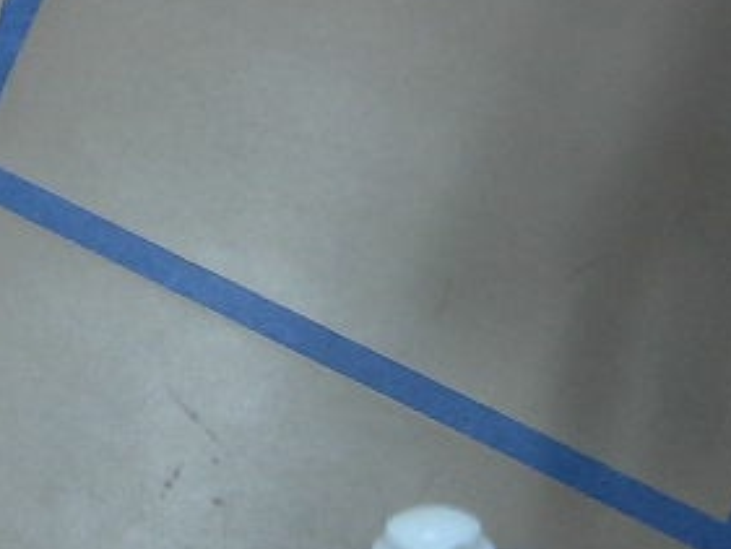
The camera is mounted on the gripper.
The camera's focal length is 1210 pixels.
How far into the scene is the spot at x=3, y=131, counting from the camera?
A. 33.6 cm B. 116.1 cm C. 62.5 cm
A.

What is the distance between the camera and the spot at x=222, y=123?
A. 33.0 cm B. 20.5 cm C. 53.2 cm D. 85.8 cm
A.

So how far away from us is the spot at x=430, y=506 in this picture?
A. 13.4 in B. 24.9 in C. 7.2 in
A.

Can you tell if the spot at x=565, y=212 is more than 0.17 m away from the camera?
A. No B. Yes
B.

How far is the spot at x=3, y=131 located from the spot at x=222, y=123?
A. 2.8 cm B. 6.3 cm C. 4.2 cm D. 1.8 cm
B.

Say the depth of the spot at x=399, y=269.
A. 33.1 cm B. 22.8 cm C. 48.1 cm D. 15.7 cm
A.

